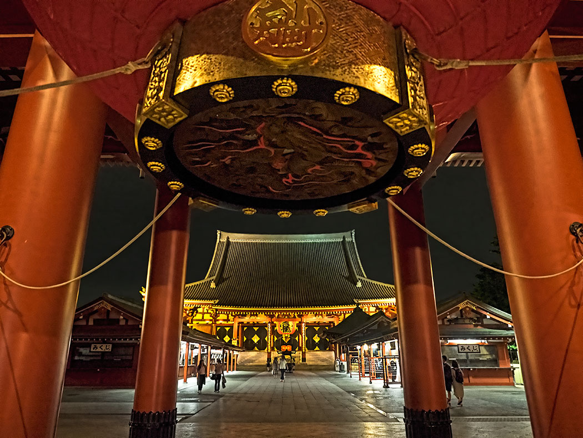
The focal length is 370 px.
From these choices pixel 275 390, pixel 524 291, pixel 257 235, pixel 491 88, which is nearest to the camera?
pixel 491 88

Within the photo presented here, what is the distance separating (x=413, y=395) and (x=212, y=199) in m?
4.90

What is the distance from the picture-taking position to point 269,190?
2.42m

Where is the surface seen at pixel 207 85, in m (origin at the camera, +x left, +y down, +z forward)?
(0.32, -0.50, 1.40)

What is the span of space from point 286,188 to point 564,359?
2069mm

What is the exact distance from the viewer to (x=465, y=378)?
17672 millimetres

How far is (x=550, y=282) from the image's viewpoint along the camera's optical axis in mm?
2484

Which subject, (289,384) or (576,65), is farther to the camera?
(289,384)

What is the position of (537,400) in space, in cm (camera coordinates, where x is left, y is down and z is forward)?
(-164, 121, 247)

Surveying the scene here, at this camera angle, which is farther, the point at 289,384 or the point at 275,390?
the point at 289,384

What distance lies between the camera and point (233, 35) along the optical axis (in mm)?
1482

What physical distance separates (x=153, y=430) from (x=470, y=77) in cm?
578

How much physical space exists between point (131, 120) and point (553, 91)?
3136 millimetres

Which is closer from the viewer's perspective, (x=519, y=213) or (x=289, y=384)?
(x=519, y=213)

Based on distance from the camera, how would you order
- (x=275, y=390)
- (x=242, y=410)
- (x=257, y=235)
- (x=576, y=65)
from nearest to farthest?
(x=576, y=65) → (x=242, y=410) → (x=275, y=390) → (x=257, y=235)

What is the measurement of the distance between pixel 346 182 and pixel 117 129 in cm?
362

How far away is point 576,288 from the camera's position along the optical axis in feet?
7.95

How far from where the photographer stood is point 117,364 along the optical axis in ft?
58.5

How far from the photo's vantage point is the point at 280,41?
1.39m

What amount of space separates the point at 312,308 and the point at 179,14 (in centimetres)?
2821

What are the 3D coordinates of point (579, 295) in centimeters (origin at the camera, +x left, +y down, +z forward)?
(-187, 50, 241)

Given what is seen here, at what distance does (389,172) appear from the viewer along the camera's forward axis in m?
2.14

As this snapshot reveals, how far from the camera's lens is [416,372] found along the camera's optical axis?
5.68 m
